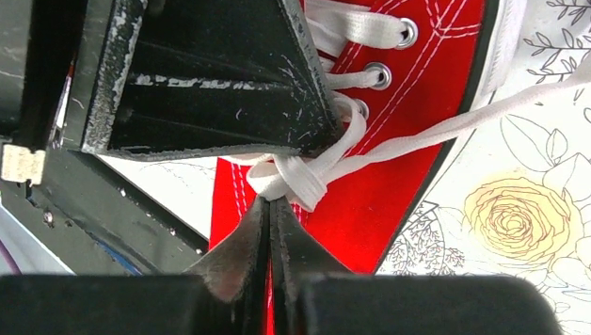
distance from camera to the spot at (226, 283) (m):
0.07
straight-line distance the spot at (178, 194) to the spot at (330, 162) (m):
0.15
the spot at (307, 84) distance from lens (m):
0.12
camera range to the spot at (178, 74) (m):
0.09
